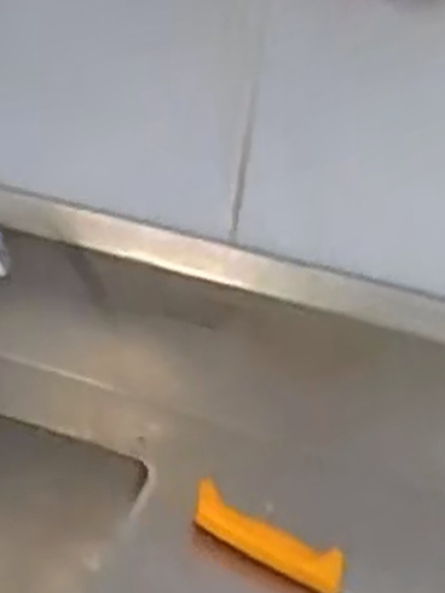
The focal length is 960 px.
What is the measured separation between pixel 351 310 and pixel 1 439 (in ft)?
1.192

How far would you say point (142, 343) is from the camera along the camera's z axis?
0.885 m

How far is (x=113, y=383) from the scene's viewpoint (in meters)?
0.911

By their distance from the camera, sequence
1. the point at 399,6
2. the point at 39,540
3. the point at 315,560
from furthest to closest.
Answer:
the point at 39,540, the point at 315,560, the point at 399,6

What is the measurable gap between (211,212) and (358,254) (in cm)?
38.0

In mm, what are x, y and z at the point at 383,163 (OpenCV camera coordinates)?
(137, -112, 820)

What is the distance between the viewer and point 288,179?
0.859 metres

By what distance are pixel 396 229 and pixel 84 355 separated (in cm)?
31.2

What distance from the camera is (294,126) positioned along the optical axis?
2.709 feet

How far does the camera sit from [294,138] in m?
0.835

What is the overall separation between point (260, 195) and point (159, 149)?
0.291 meters

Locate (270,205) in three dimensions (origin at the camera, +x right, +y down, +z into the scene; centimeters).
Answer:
(4.3, -8.3, 87.9)

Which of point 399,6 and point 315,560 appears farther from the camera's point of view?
point 315,560

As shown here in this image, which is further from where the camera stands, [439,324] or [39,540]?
[39,540]

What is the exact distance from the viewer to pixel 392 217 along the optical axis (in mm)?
849

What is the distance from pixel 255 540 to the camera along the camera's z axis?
2.585 feet

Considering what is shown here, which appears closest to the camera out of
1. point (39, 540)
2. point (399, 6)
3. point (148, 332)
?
point (399, 6)

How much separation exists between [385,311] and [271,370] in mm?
113

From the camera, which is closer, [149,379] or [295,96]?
[295,96]

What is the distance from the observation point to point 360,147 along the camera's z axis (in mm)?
817

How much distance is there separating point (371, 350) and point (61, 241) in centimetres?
29.1

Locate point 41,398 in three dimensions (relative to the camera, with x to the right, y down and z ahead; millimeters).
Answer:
(-177, 100, 939)

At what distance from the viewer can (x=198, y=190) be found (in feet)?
3.946
